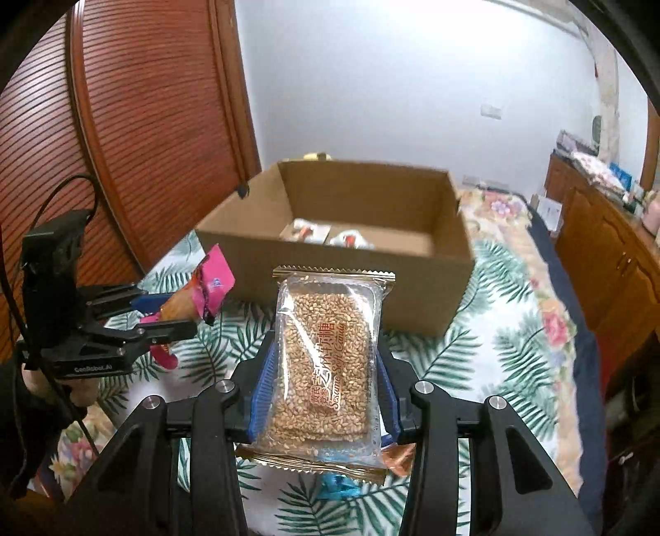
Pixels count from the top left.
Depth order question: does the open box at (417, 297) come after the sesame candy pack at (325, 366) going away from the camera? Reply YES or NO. YES
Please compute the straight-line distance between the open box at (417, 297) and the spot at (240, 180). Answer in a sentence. Between the open box at (417, 297) and the spot at (240, 180), the distance is 121.4 cm.
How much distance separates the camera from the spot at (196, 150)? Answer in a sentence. The depth of the spot at (196, 150) is 88.2 cm.
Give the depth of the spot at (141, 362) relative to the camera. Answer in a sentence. The spot at (141, 362) sits 27.7 cm from the camera.
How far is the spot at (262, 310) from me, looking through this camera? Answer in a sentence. The distance from the camera to the spot at (262, 310) is 33.9 cm.
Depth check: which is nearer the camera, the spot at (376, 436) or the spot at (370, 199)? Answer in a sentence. Weighing the spot at (376, 436) against the spot at (370, 199) for camera distance, the nearer is the spot at (376, 436).
